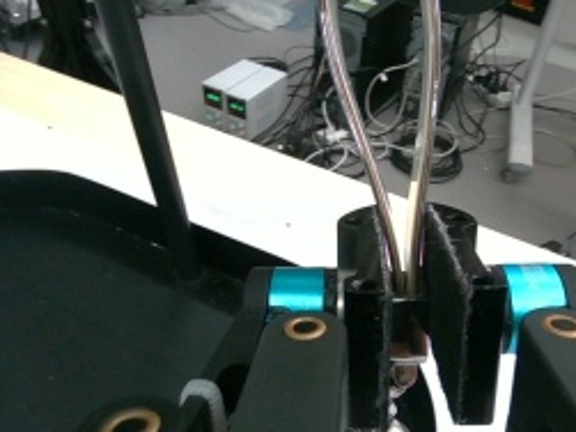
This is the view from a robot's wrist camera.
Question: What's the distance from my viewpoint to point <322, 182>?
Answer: 1.1 feet.

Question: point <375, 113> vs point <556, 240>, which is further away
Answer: Point <375, 113>.

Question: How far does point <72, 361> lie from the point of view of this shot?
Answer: 0.8 feet.

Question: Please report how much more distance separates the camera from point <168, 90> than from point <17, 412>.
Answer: 5.0 feet.

